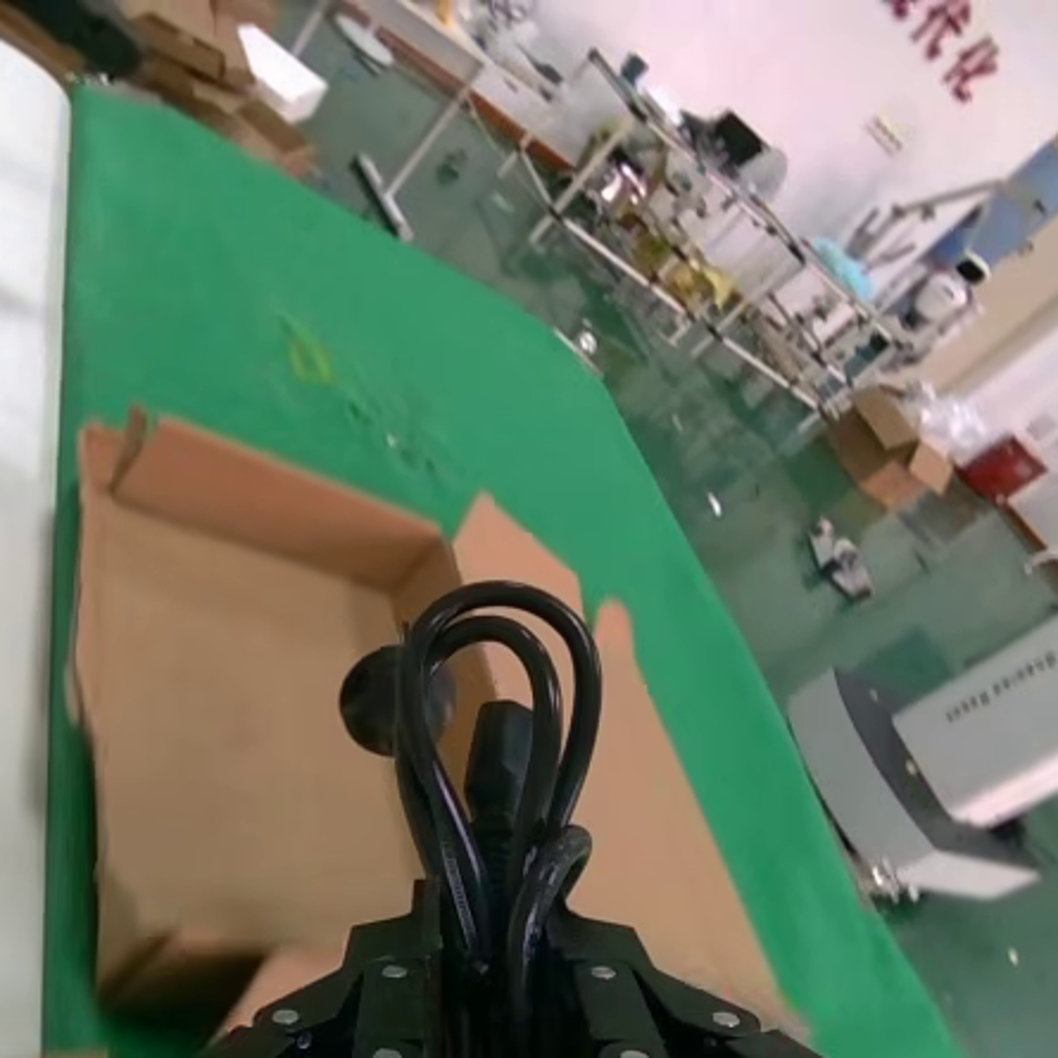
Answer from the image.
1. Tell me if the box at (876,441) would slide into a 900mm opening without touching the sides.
yes
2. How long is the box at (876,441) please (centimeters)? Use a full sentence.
Along its longest axis, the box at (876,441) measures 61cm.
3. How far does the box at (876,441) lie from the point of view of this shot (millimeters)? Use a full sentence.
Along the camera's viewing axis, the box at (876,441) is 5125mm out.
